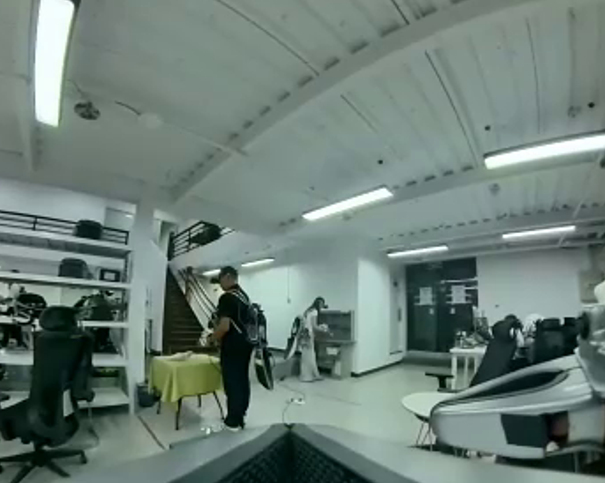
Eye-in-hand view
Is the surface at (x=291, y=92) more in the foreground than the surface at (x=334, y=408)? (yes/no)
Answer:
yes
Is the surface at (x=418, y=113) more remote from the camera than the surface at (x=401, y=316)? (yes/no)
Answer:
no
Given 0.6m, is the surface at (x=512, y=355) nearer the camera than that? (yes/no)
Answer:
no
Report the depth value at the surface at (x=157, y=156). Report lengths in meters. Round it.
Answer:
2.9m
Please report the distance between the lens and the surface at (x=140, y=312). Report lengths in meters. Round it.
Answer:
2.9m
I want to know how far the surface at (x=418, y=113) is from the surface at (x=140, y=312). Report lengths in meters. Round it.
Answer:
3.7m
